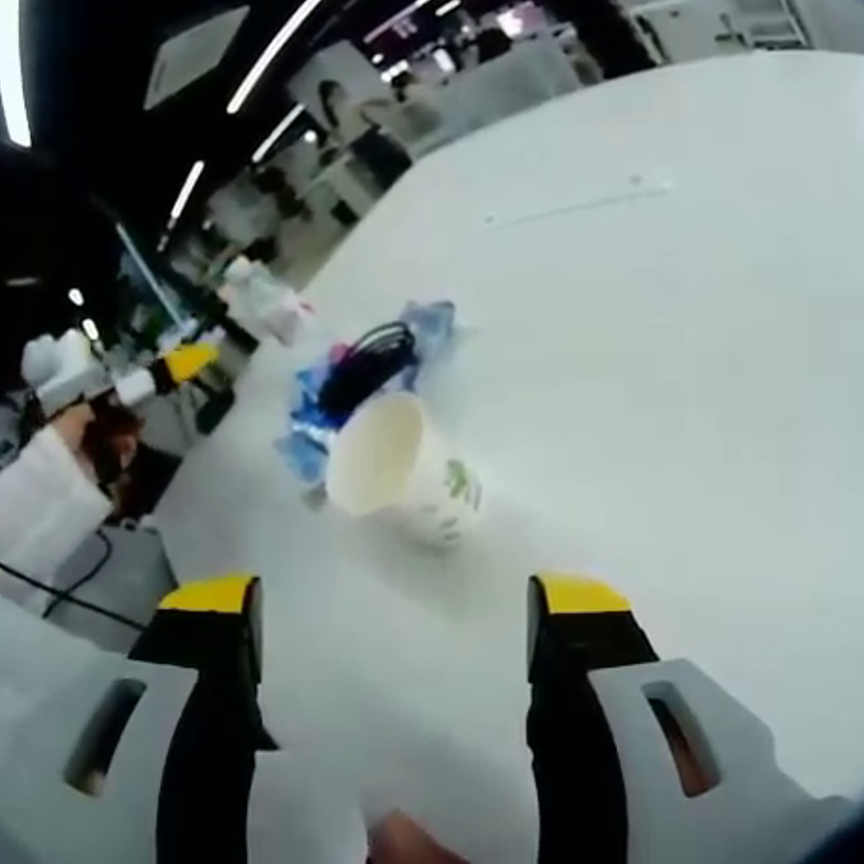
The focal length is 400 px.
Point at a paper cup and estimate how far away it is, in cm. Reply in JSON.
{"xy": [368, 468], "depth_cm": 21.6}
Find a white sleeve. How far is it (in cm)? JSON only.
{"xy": [57, 504], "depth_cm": 24.6}
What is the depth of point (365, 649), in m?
0.216
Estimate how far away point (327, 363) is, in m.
0.427
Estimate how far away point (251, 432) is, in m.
0.547
